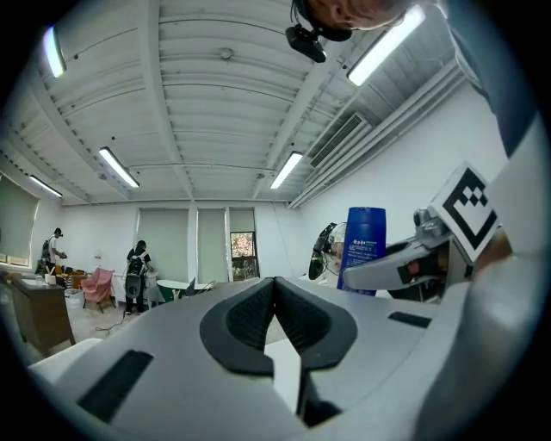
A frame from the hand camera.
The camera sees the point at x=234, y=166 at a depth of 2.10 m.
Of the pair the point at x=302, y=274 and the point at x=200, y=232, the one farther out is the point at x=302, y=274.
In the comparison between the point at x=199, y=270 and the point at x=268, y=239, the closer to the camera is the point at x=199, y=270.
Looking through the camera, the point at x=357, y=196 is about 2.30 m away.
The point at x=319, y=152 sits 2.09 m from the camera.
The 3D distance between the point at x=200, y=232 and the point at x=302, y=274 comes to 3.16 m.
